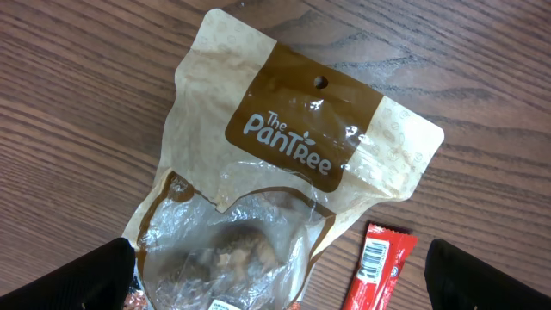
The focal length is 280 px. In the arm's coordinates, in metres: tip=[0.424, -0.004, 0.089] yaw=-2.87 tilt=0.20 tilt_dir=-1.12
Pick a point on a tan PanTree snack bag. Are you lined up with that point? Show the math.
Tan PanTree snack bag: pixel (294, 149)
Spot straight below the gripper: (278, 185)
Gap right in the image ≈ 0.008 m
Gap up in the image ≈ 0.021 m
Image right, in the arm's axes = (cos(yaw), sin(yaw)) = (cos(-2.87), sin(-2.87)) = (-0.963, -0.268)
Image up, in the arm's axes = (-sin(yaw), cos(yaw)) = (0.268, -0.963)
Move = gap right × image right + gap up × image up = 0.008 × (-0.963, -0.268) + 0.021 × (0.268, -0.963) = (-0.002, -0.022) m
New position = tip + move = (0.424, -0.004) + (-0.002, -0.022) = (0.422, -0.026) m
Distance to move = √((-0.002)² + (-0.022)²) = 0.022 m
Lined up (within 0.02 m)? 0.022 ≥ 0.02, so no
